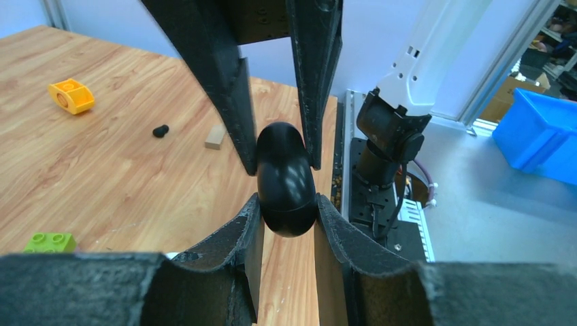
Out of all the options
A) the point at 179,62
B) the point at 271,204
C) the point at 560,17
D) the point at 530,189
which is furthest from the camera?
the point at 560,17

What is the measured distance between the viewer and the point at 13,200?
0.337 metres

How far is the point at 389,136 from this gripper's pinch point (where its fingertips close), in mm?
268

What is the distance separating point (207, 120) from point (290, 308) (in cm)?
34.8

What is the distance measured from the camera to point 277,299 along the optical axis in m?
0.311

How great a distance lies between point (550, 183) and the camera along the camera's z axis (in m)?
0.586

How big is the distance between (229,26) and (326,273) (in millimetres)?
130

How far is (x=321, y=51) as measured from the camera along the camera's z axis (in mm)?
115

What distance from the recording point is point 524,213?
1.640 ft

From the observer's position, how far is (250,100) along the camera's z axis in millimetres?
157

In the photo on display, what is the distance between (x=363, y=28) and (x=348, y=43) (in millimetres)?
43

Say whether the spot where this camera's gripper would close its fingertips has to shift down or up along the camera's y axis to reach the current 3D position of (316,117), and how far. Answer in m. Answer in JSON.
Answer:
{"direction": "up", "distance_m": 0.039}

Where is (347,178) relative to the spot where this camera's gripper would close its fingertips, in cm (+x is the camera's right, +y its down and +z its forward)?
(8.8, 0.4, 32.6)

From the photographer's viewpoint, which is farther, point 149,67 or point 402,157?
point 149,67

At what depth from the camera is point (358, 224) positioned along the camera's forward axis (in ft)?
1.344

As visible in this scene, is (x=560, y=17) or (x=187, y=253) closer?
(x=187, y=253)

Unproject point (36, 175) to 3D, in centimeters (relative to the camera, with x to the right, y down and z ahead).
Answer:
(-32.6, 1.2, 36.8)

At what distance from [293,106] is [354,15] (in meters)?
0.232

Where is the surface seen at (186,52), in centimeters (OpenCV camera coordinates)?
(-4.2, -4.5, 11.6)

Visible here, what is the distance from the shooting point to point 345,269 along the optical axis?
2.62 inches

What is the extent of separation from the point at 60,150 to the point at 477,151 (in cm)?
75.2

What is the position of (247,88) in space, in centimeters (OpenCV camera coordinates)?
(-2.5, -4.1, 15.6)

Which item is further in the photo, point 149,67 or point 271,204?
point 149,67

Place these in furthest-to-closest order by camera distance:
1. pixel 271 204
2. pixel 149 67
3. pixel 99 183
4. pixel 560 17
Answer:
pixel 560 17, pixel 149 67, pixel 99 183, pixel 271 204

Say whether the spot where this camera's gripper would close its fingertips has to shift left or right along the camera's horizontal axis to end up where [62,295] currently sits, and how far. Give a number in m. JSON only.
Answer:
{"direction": "left", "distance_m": 0.024}

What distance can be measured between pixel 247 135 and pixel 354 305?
0.328ft

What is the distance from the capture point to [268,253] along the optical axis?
35.0 centimetres
